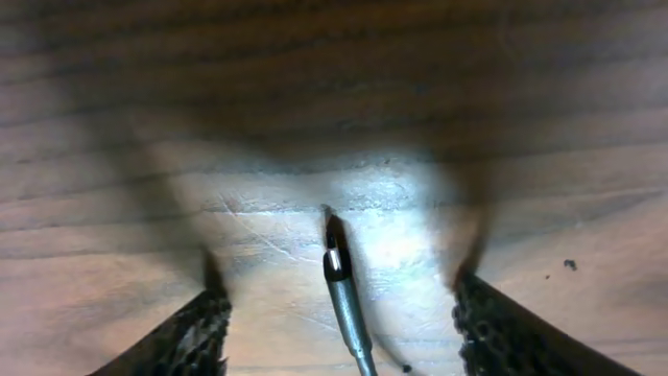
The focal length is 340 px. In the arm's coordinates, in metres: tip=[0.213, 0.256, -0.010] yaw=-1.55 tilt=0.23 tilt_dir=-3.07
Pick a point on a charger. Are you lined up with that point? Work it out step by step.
Charger: pixel (341, 282)
Where the gripper would land: (330, 299)
Offset right in the image: about 0.002 m
Offset up in the image: about 0.021 m
Image right, in the arm's axes = (cos(yaw), sin(yaw)) = (cos(-1.55), sin(-1.55)) = (0.021, -1.000)
Image up, in the arm's axes = (-sin(yaw), cos(yaw)) = (1.000, 0.021)
Move = offset right * image right + offset up * image up = 0.002 * (0.021, -1.000) + 0.021 * (1.000, 0.021) = (0.021, -0.002) m
Goal = tip + move = (0.213, 0.256) + (0.021, -0.002) = (0.234, 0.254) m
Length of the move = sqrt(0.021^2 + (-0.002)^2) = 0.021 m
Lined up (within 0.02 m)? 0.021 >= 0.02, so no
